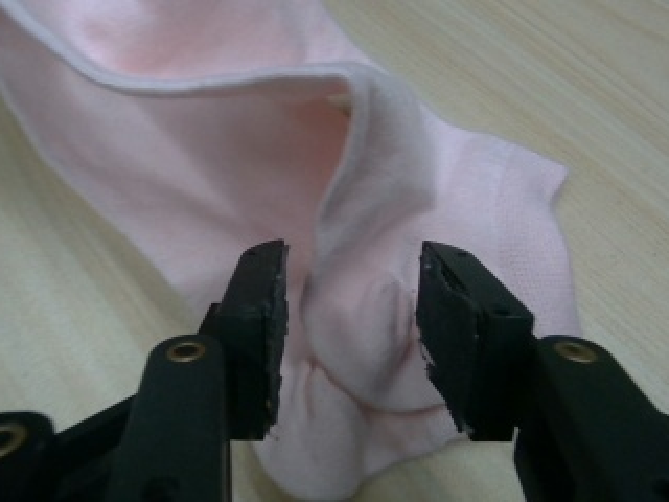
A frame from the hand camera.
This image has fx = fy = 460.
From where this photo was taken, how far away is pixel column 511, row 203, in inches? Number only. 5.1
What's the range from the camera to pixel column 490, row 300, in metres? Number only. 0.075
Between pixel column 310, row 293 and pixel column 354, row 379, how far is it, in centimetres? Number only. 2.3
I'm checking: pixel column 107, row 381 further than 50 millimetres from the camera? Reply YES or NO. YES.
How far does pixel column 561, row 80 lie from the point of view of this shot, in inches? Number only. 6.6
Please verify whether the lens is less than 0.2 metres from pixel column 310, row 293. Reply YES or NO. YES.
